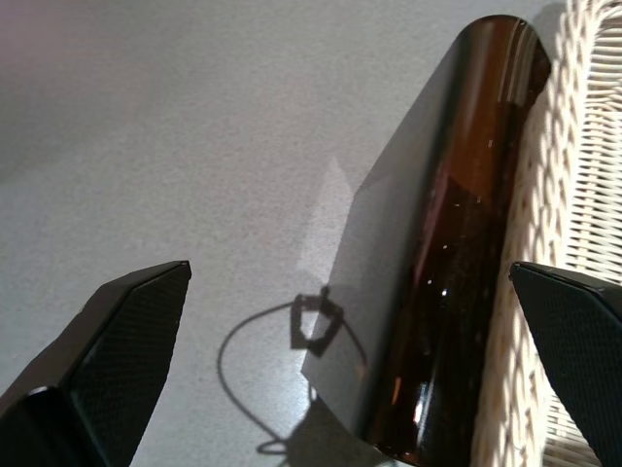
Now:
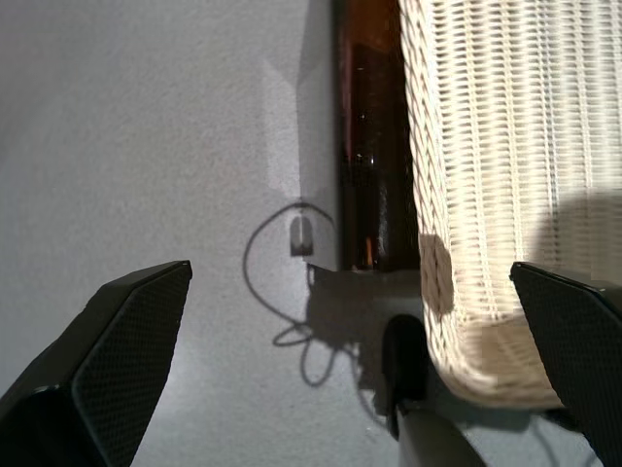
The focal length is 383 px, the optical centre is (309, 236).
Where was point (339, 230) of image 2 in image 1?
[370, 378]
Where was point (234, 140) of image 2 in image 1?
[276, 221]
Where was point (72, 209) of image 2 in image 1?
[90, 229]
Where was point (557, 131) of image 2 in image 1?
out of view
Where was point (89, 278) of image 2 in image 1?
[72, 305]
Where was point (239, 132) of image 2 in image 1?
[284, 215]
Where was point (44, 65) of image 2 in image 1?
[131, 94]
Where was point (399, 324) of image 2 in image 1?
out of view
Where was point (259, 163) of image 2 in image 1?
[291, 252]
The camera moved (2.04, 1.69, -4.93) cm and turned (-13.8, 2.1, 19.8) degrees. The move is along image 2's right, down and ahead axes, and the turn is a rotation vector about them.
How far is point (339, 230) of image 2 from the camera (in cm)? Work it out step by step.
Same point in image 1: (370, 378)
Lens distortion: small
Corrected for the turn = (370, 378) rotated by (13.8, -2.1, -19.8) degrees = (380, 257)
Disparity in x = 380 - 339 = 41 px
Pixels from centre = 380 - 309 = 71 px
Depth = (focal length × move right - pixels from centre × move ahead) / disparity = (383 × 2.04 - 71 × (-4.93)) / 41 = (781.32 - (-350.03)) / 41 = 1131.35 / 41 = 27.6 cm
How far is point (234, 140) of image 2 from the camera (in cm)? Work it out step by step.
Same point in image 1: (276, 221)
Lens distortion: small
Corrected for the turn = (276, 221) rotated by (13.8, -2.1, -19.8) degrees = (241, 143)
Disparity in x = 241 - 234 = 7 px, too small to triangulate
Estimated depth ≈ 62.0 cm
